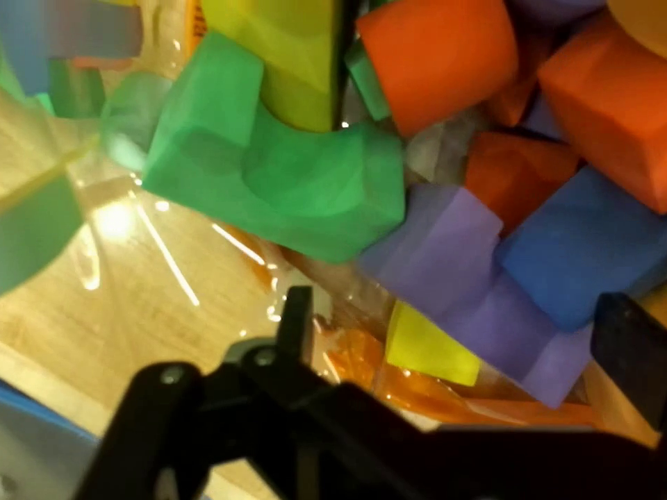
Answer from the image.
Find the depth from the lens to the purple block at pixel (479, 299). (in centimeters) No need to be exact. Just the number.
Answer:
16
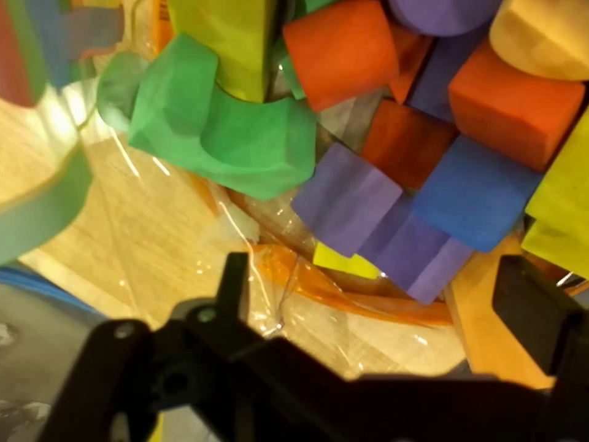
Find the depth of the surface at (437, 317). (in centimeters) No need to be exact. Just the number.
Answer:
26
